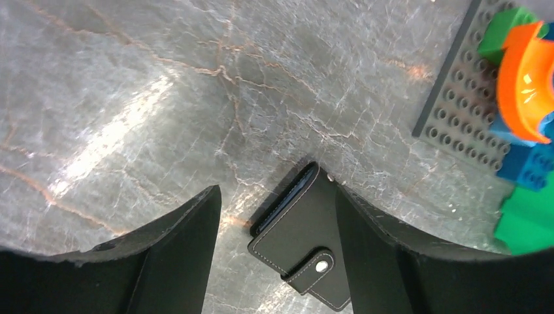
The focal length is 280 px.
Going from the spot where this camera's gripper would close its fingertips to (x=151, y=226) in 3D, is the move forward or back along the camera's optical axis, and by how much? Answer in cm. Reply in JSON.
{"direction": "back", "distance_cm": 5.7}

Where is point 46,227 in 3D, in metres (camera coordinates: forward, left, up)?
(0.174, 0.146, -0.043)

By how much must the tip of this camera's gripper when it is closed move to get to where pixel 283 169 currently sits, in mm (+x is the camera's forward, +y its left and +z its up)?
(59, -3, 10)

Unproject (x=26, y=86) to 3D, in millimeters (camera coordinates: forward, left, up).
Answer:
(157, 143, 40)

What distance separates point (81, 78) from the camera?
0.534 ft

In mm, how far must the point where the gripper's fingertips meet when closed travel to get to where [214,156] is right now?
65

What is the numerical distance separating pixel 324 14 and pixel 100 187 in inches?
7.31

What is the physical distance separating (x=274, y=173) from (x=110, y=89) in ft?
0.384

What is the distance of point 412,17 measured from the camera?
0.212 m

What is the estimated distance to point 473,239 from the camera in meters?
0.278

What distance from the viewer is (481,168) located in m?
0.249

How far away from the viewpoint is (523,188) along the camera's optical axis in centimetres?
26.5

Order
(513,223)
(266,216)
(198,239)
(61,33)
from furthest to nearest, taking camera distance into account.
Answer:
(513,223), (266,216), (61,33), (198,239)

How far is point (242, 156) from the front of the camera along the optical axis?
0.649ft

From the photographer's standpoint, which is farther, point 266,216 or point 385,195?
point 385,195

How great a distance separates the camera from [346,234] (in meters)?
0.125

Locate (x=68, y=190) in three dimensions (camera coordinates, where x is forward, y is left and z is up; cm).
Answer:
(17.3, 13.2, -1.9)

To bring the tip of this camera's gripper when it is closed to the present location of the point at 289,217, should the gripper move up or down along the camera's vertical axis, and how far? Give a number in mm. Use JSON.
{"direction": "down", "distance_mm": 23}

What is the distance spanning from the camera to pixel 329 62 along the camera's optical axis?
0.201 m

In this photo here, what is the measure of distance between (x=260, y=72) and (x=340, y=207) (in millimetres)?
104

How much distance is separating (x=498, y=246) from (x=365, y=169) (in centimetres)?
18.9

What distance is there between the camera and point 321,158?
0.704 feet

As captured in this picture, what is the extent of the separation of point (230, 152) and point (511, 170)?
0.241 metres

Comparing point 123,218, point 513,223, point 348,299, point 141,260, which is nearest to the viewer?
point 141,260

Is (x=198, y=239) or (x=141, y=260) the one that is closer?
(x=141, y=260)

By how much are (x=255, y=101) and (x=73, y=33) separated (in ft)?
0.361

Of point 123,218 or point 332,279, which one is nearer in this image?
point 123,218
